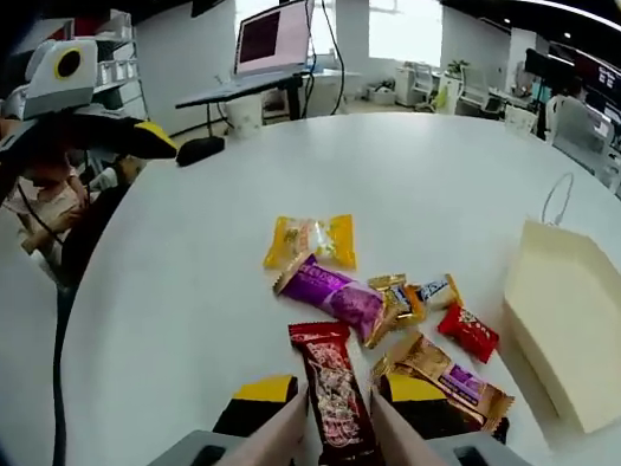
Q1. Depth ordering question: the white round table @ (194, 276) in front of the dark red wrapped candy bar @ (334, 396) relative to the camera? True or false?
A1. False.

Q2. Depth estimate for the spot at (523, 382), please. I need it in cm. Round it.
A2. 10

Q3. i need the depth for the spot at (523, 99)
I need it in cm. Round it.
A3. 226

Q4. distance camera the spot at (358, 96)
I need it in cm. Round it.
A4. 427

